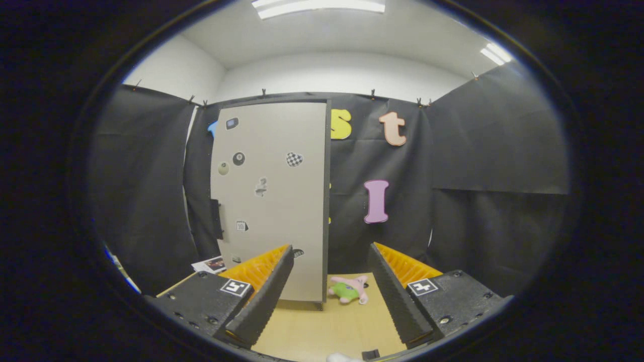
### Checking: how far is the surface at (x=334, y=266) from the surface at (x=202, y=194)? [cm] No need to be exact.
109 centimetres

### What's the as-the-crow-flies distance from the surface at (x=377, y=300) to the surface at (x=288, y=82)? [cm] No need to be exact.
176 centimetres

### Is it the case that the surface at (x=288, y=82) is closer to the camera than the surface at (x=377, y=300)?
no

